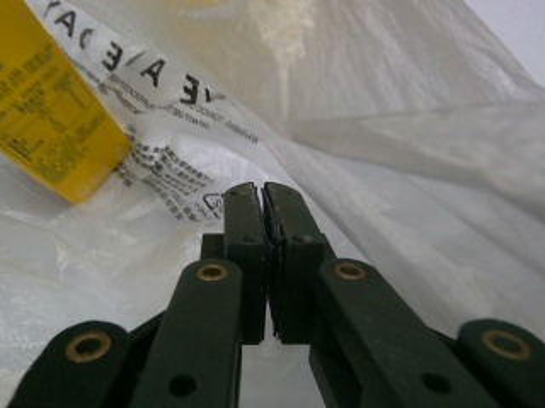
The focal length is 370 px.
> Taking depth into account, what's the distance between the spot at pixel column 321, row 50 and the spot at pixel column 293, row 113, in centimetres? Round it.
Roughly 4 cm in a straight line.
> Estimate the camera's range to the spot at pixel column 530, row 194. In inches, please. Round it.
Estimated at 7 in.
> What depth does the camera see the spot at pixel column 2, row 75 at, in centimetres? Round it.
I'd say 11 cm.
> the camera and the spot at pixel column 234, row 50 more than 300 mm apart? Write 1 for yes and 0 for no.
0
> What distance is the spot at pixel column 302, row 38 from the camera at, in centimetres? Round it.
It's 21 cm away.
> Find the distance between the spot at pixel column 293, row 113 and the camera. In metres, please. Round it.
0.20 m or so.
